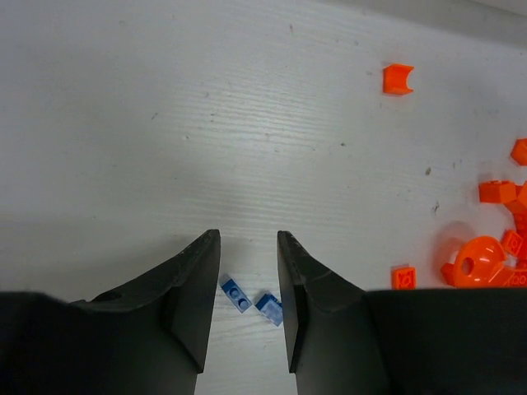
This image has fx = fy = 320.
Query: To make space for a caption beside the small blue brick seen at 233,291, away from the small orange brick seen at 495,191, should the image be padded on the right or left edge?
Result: left
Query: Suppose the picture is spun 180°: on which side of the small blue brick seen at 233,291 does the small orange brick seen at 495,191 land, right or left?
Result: left
